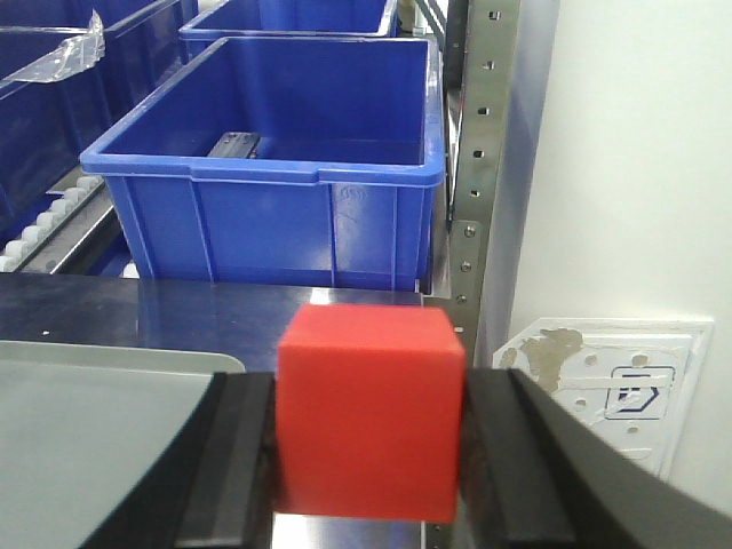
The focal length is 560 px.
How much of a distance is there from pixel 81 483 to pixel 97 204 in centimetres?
46.8

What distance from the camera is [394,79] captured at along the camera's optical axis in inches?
35.09

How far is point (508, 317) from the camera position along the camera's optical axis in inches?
32.72

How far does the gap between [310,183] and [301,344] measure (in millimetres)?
428

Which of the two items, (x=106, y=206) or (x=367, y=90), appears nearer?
(x=106, y=206)

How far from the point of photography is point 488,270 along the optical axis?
93.6 cm

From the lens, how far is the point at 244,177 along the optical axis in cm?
51.6

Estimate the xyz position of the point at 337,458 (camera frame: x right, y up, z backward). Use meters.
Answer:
(-0.005, -0.037, -0.102)

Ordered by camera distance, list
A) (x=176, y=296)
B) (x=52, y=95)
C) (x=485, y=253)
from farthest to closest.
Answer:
(x=52, y=95) > (x=485, y=253) > (x=176, y=296)

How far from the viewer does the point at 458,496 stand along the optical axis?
107 mm

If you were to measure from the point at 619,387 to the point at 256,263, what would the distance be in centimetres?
57.1

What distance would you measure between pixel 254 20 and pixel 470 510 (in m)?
1.28

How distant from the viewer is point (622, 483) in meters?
0.07

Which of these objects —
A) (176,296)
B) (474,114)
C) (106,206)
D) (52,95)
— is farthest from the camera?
(52,95)

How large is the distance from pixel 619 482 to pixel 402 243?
0.49m

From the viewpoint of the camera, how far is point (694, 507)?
0.07 m

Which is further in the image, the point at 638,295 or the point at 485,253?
the point at 638,295

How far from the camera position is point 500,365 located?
0.84 metres

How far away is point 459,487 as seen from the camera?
0.10 m

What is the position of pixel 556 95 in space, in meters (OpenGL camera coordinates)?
(0.230, 0.192, -0.691)

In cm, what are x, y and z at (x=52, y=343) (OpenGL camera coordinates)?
(-25.5, -7.3, -46.6)

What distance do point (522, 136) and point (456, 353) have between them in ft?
2.38

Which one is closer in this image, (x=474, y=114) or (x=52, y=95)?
(x=474, y=114)
